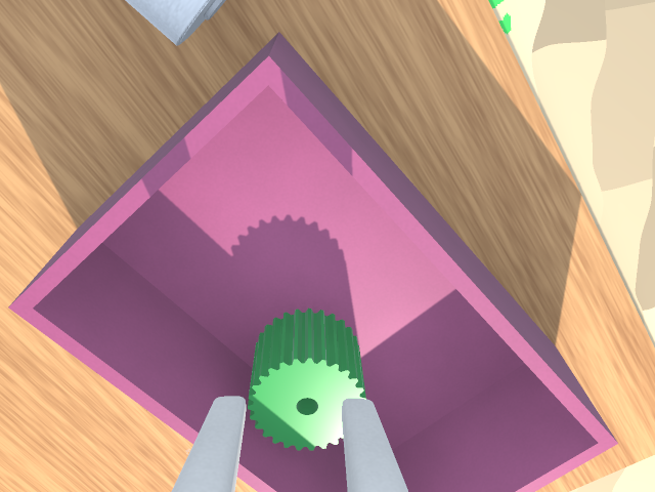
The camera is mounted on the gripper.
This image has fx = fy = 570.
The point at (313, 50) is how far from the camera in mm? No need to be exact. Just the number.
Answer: 140
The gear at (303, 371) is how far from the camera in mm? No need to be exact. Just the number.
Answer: 150
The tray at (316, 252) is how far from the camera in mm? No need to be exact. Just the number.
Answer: 162
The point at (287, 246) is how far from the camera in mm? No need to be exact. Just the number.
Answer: 161
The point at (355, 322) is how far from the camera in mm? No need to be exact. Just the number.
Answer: 173
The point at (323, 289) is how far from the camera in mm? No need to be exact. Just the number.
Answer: 167
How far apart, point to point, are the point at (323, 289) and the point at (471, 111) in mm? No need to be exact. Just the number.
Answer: 64
